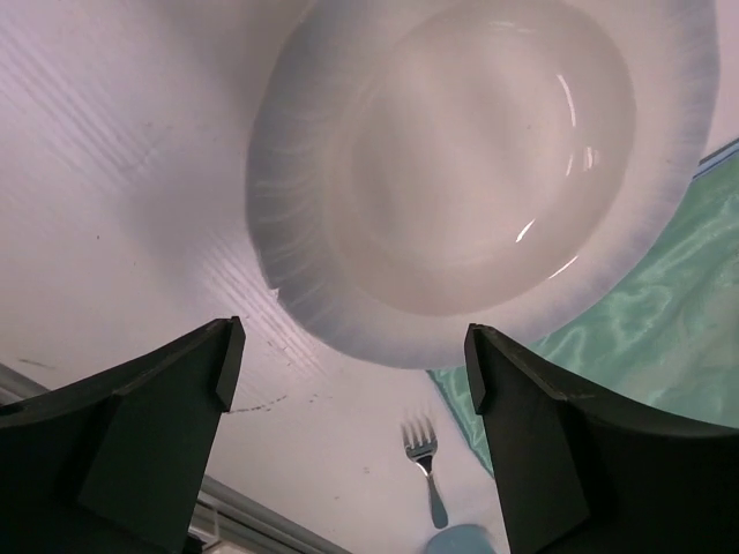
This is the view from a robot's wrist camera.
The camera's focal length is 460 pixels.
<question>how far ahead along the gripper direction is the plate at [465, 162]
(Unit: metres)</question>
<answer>0.106 m</answer>
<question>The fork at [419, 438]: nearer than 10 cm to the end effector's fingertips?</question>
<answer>no</answer>
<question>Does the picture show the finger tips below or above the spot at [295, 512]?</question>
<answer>above</answer>
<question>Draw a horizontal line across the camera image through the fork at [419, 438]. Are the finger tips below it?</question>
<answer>no</answer>
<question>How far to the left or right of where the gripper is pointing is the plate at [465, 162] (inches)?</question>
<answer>2.1 in to the right</answer>
